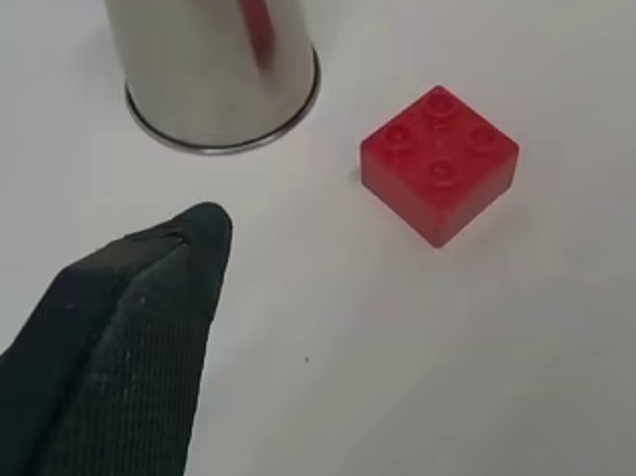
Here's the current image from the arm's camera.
Seen from the camera, the spot at column 43, row 380 lies at a depth of 2.7 inches.
Looking through the camera, the spot at column 184, row 136 is about 9.5 inches away.
The direct distance between the spot at column 606, row 230 and the spot at column 344, row 113 works out to 3.4 inches.
distance from the spot at column 93, row 77 to the spot at column 184, row 136 is roughly 1.7 inches
